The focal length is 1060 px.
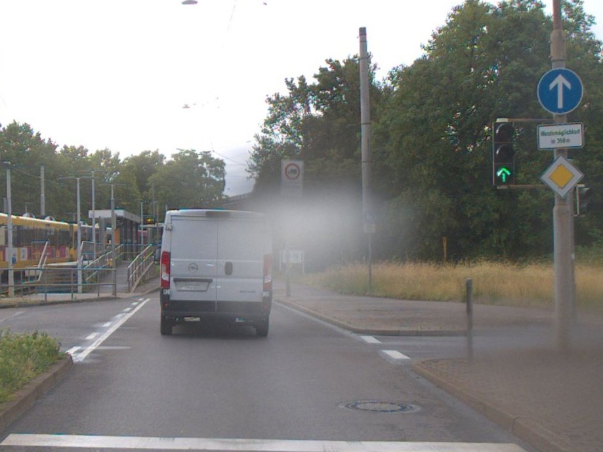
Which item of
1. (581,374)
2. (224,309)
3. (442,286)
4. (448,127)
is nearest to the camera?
(581,374)

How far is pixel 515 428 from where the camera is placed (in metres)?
9.26

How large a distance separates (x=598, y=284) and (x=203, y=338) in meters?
14.1

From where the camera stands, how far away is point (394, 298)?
29.8m

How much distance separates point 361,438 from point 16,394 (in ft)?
10.8

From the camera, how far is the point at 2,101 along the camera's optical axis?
12.4 m

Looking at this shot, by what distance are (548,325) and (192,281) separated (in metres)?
7.34

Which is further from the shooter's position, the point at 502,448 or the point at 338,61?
the point at 338,61

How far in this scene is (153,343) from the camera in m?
16.2

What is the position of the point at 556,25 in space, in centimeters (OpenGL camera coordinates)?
(1272, 954, -5417)

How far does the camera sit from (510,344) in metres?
17.4

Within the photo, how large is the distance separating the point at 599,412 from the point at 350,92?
55939 millimetres

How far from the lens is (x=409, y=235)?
5134 cm

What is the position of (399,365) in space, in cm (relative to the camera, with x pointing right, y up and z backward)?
(126, -173, -1380)

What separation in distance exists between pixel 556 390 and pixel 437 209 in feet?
124

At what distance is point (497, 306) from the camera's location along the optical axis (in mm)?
26732

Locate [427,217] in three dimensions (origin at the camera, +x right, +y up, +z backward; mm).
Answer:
(6076, 386, -51785)

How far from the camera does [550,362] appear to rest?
13629mm

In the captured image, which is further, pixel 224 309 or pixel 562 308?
pixel 562 308

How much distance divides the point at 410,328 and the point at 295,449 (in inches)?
509

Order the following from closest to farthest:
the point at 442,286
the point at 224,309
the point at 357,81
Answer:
the point at 224,309 → the point at 442,286 → the point at 357,81

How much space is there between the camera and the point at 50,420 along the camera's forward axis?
883 cm

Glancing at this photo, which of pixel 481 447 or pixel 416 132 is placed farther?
pixel 416 132
